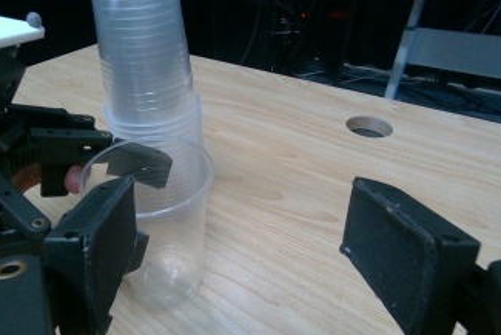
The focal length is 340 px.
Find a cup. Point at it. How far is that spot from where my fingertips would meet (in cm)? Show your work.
Where the fingertips would meet: at (234, 204), depth: about 11.2 cm
Cup: at (168, 275), depth: about 19.2 cm
Forward = object depth - fingertip depth = 19.2 - 11.2 = 8.0 cm
Right of the fingertips: about -3.1 cm
Down from the fingertips: about 4.5 cm
Straight-line distance = sqrt(forward^2 + right^2 + down^2) = sqrt(8.0^2 + (-3.1)^2 + 4.5^2) = 9.7 cm
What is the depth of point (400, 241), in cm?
7.4
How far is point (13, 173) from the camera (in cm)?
18.8
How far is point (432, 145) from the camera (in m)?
0.349
